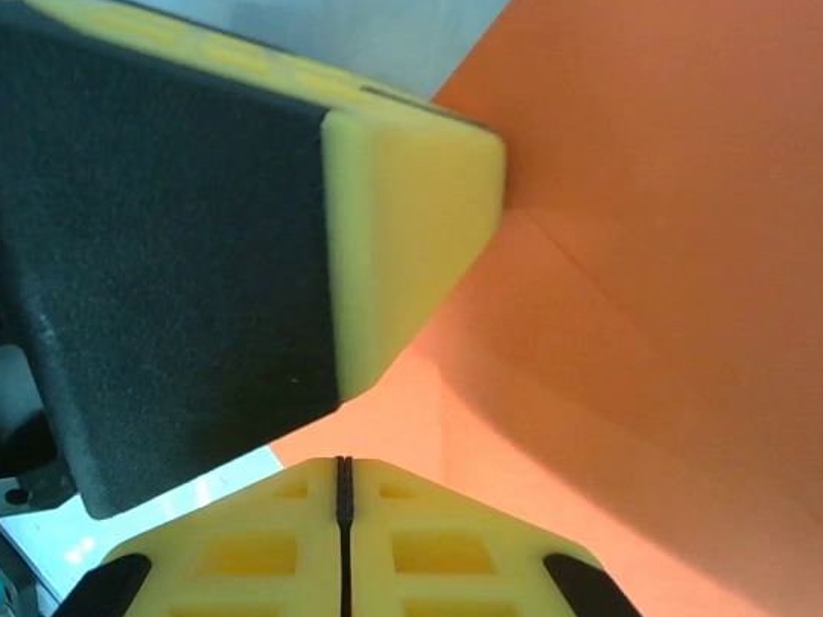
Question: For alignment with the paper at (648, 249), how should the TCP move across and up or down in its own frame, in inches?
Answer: 1.7 inches right, 1.5 inches up

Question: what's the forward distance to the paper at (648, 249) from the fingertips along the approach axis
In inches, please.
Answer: 0.3 inches

